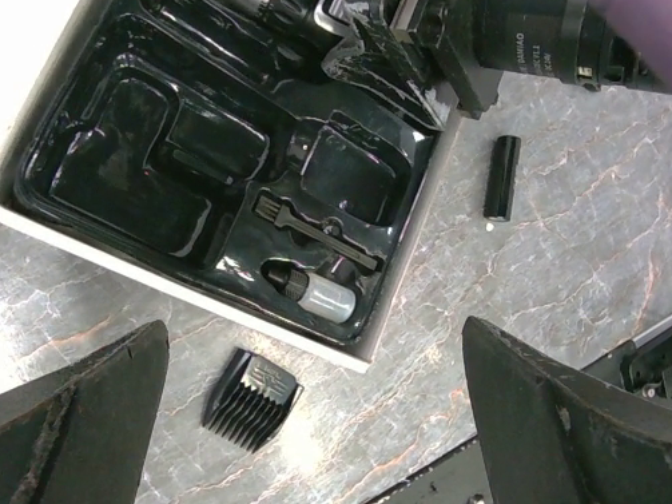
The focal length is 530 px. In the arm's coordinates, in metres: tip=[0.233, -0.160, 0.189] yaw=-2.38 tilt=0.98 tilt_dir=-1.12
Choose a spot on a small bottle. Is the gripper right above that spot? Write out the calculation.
Small bottle: at (322, 297)
Spot straight below the gripper: (216, 307)
Gap right in the picture ≈ 0.060 m
Gap up in the picture ≈ 0.004 m
Picture right, in the arm's axes = (cos(yaw), sin(yaw)) = (cos(-2.38), sin(-2.38)) = (-0.724, -0.690)
Picture up, in the arm's axes = (-sin(yaw), cos(yaw)) = (0.690, -0.724)
Move = gap right × picture right + gap up × picture up = 0.060 × (-0.724, -0.690) + 0.004 × (0.690, -0.724) = (-0.041, -0.044) m
Goal = tip + move = (0.233, -0.160) + (-0.041, -0.044) = (0.192, -0.204) m
Distance to move = √((-0.041)² + (-0.044)²) = 0.060 m
Lined up (within 0.02 m)? 0.060 ≥ 0.02, so no
